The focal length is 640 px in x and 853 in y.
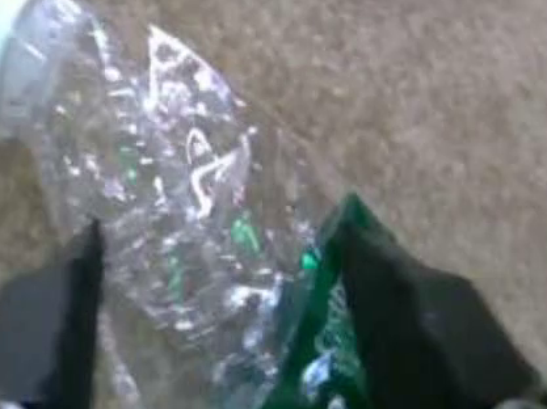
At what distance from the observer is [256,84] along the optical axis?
8.81 inches

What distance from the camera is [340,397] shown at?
5.09 inches

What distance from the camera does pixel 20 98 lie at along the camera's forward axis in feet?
0.511

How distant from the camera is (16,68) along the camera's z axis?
0.154 metres

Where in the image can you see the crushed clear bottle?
[155,199]

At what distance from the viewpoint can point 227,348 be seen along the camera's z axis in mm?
137

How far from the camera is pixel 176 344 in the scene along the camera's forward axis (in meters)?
0.139

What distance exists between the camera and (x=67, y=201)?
0.153 meters
